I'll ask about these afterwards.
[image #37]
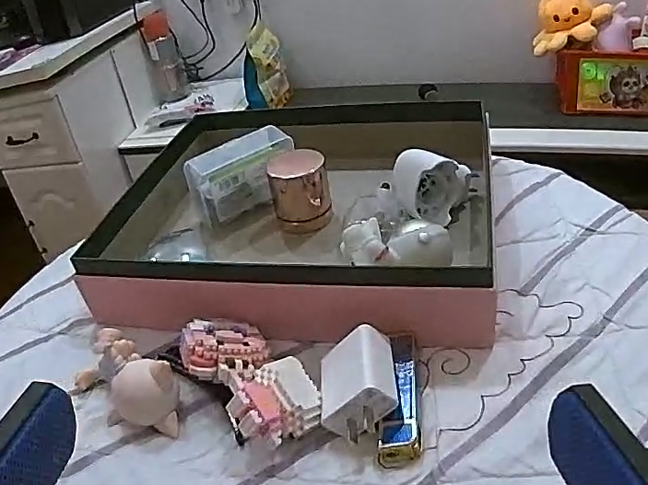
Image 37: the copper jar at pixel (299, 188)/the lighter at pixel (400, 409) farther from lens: copper jar
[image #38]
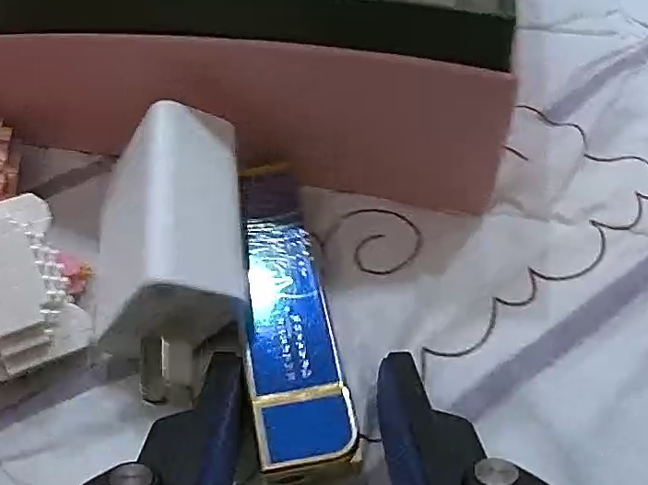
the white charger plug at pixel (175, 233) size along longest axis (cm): 7
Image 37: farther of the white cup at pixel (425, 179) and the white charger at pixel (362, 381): white cup
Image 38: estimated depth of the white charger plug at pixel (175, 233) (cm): 11
